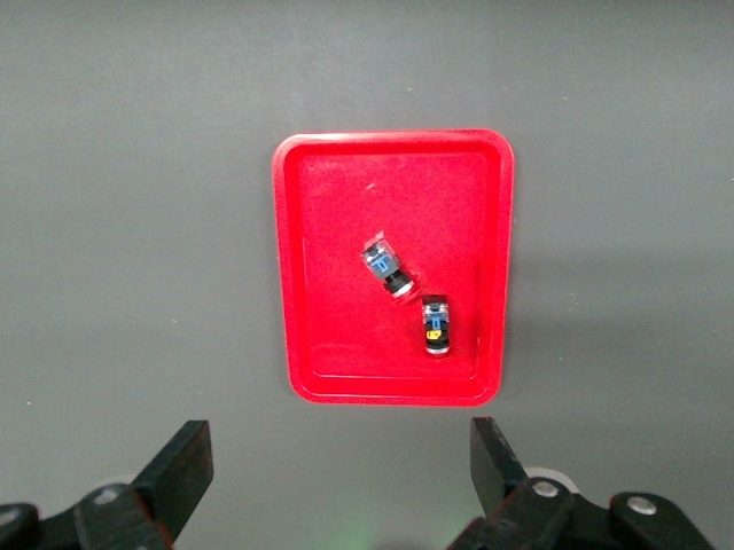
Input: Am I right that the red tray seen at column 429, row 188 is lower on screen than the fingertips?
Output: no
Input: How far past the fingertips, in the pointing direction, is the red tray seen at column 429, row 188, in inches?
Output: 14.4
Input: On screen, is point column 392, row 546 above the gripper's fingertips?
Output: no
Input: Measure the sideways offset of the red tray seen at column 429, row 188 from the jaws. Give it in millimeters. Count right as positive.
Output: +78
